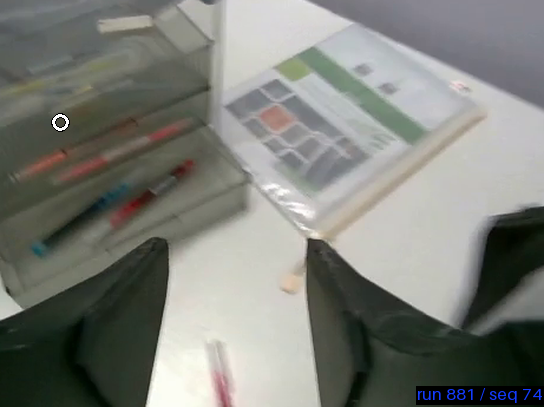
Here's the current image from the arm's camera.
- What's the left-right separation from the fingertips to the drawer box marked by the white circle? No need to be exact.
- 15 centimeters left
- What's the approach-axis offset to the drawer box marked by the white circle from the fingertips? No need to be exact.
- 20 centimeters
